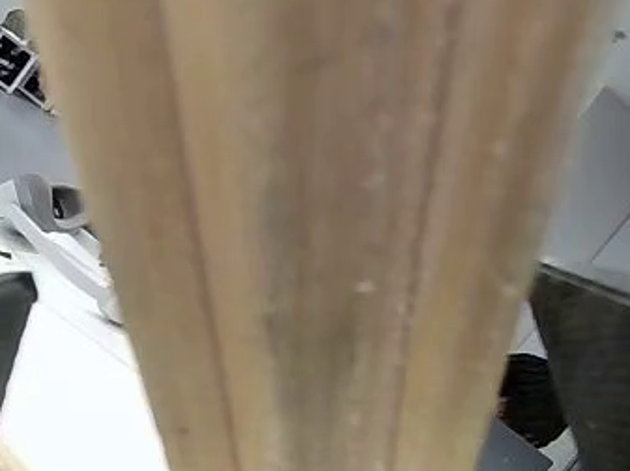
Taking the point at (227,14) as the closer one, how much farther is the point at (159,413)?
-> 1.1 inches
What is the distance between the point at (159,413) and the point at (443,283), measured point to point?
[A] 1.7 inches
[B] 0.8 inches
[C] 3.4 inches
[D] 6.9 inches
-> [A]
Tell me how far into the scene the point at (457,290) sits, measured from the camera.
[A] 1.6 inches
[B] 2.5 inches
-> [B]
Give an estimate of the distance between the point at (500,329) and the point at (227,14).
[A] 3.9 inches
[B] 1.8 inches
[C] 2.7 inches
-> [B]
Quick one: depth of the point at (253,126)?
[A] 2.0 inches
[B] 1.1 inches
-> [A]
What's the camera depth reading for the point at (500,329)?
[A] 2.7 inches
[B] 5.8 inches
[C] 1.3 inches
[D] 0.6 inches
-> [A]
Can you measure the point at (457,290) to the point at (253,126)?
[A] 0.2 inches
[B] 0.3 inches
[C] 1.2 inches
[D] 0.6 inches
-> [C]
